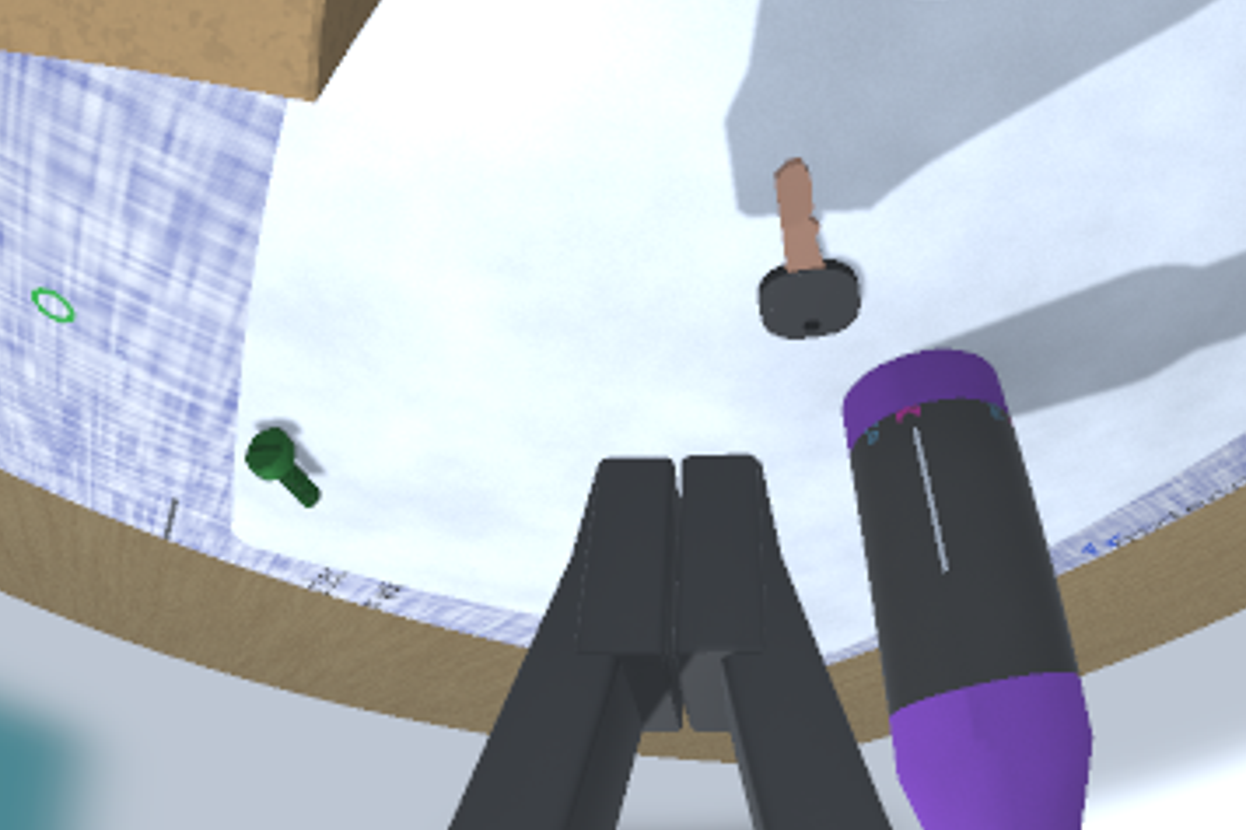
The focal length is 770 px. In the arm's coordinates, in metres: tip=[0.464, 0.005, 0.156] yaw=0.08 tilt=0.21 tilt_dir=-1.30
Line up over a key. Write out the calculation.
Key: pixel (806, 267)
Where the gripper would land: (677, 247)
Error right in the image ≈ 0.027 m
Error up in the image ≈ -0.005 m
Image right, in the arm's axes = (cos(yaw), sin(yaw)) = (cos(0.08), sin(0.08)) = (0.997, 0.080)
Image up, in the arm's axes = (-sin(yaw), cos(yaw)) = (-0.080, 0.997)
Move = error right × image right + error up × image up = 0.027 × (0.997, 0.080) + (-0.005) × (-0.080, 0.997) = (0.027, -0.003) m
Goal = tip + move = (0.464, 0.005) + (0.027, -0.003) = (0.491, 0.002) m
Length of the move = √(0.027² + (-0.003)²) = 0.027 m
Lined up already (within 0.02 m)? 0.027 ≥ 0.02, so no
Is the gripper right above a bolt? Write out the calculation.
Bolt: pixel (278, 464)
Where the gripper would land: (677, 247)
Error right in the image ≈ -0.118 m
Error up in the image ≈ -0.055 m
Image right, in the arm's axes = (cos(yaw), sin(yaw)) = (cos(0.08), sin(0.08)) = (0.997, 0.080)
Image up, in the arm's axes = (-sin(yaw), cos(yaw)) = (-0.080, 0.997)
Move = error right × image right + error up × image up = -0.118 × (0.997, 0.080) + (-0.055) × (-0.080, 0.997) = (-0.113, -0.064) m
Goal = tip + move = (0.464, 0.005) + (-0.113, -0.064) = (0.351, -0.059) m
Length of the move = √((-0.113)² + (-0.064)²) = 0.130 m
Lined up (within 0.02 m)? 0.130 ≥ 0.02, so no
